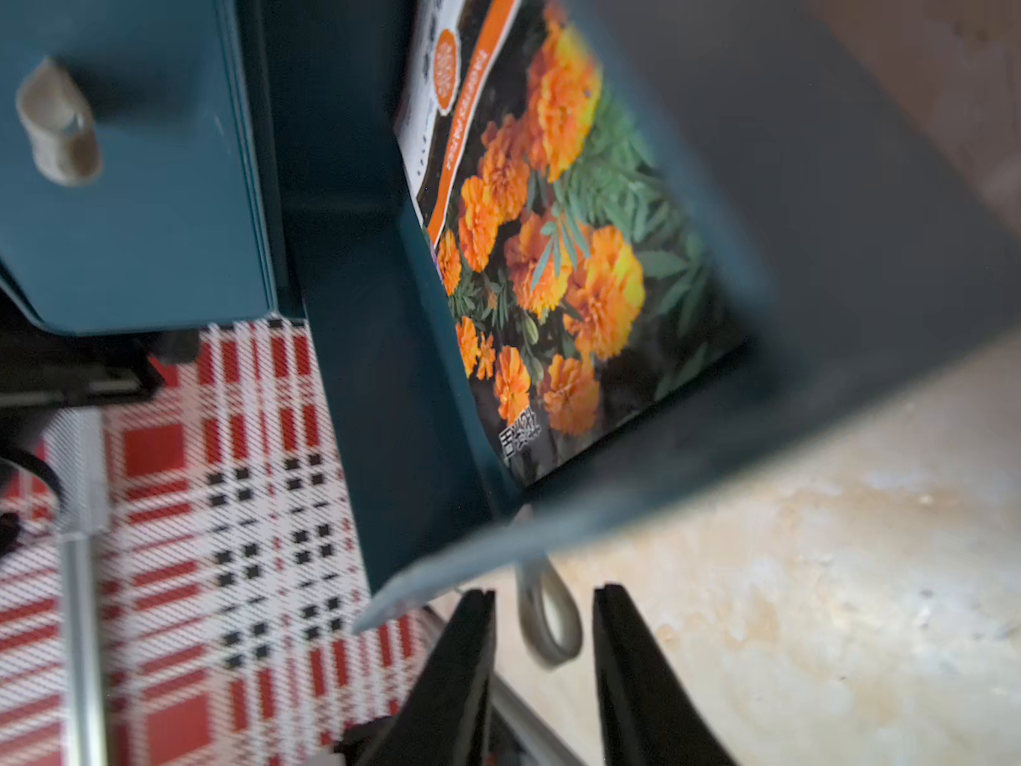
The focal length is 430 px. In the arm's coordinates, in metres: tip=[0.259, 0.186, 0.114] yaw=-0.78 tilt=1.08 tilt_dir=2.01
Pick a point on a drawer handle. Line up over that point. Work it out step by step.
Drawer handle: pixel (52, 105)
Where the gripper would land: (811, 513)
Offset right in the image ~ -0.072 m
Offset up in the image ~ 0.106 m
Image right, in the arm's axes = (cos(yaw), sin(yaw)) = (cos(-0.78), sin(-0.78)) = (0.711, -0.703)
Image up, in the arm's axes = (-sin(yaw), cos(yaw)) = (0.703, 0.711)
Move = offset right * image right + offset up * image up = -0.072 * (0.711, -0.703) + 0.106 * (0.703, 0.711) = (0.023, 0.126) m
Target = tip + move = (0.259, 0.186) + (0.023, 0.126) = (0.282, 0.312) m
Length of the move = sqrt(0.023**2 + 0.126**2) = 0.128 m
Lined up before moving (within 0.02 m)? 0.128 >= 0.02, so no
